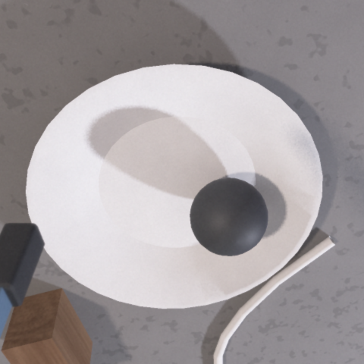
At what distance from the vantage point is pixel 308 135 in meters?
0.262

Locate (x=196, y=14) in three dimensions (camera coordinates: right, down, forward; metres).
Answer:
(0.007, -0.080, 0.248)

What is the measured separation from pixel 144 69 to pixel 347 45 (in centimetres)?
10.6

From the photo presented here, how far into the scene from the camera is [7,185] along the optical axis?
0.968 ft

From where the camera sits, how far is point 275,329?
1.223ft

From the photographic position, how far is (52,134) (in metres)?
0.256

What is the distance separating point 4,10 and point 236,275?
193mm

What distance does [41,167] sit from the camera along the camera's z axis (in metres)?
0.267

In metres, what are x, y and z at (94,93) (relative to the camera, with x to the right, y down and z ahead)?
(-0.041, -0.041, 0.245)

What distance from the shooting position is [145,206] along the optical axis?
0.303m

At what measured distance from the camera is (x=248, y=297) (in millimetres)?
353

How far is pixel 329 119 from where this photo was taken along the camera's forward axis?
28.1 centimetres

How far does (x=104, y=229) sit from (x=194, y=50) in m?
0.117

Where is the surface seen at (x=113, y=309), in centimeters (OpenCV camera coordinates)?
(-4.6, 8.6, 35.2)

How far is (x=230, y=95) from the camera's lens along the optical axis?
0.833ft
